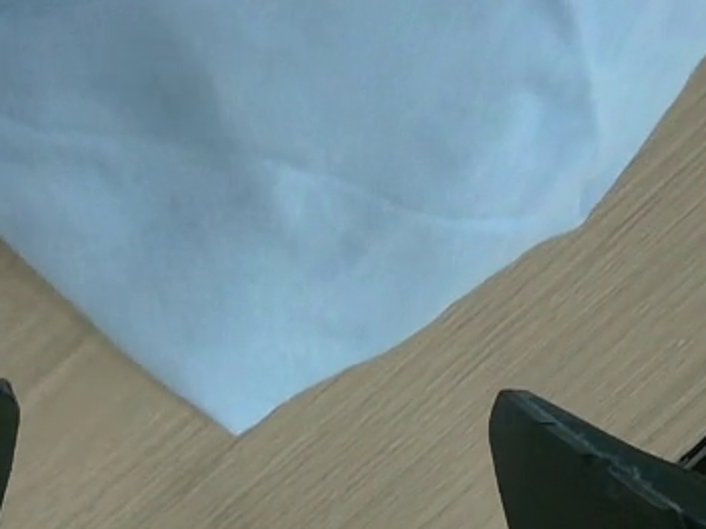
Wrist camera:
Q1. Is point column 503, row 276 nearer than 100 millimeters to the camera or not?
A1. no

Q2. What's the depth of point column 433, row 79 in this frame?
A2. roughly 167 millimeters

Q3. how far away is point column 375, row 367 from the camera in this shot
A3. roughly 269 millimeters

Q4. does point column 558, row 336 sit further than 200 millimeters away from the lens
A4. yes

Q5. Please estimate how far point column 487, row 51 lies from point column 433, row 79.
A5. roughly 12 millimeters

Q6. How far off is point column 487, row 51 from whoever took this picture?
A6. roughly 163 millimeters

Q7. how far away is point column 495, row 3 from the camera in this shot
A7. roughly 155 millimeters

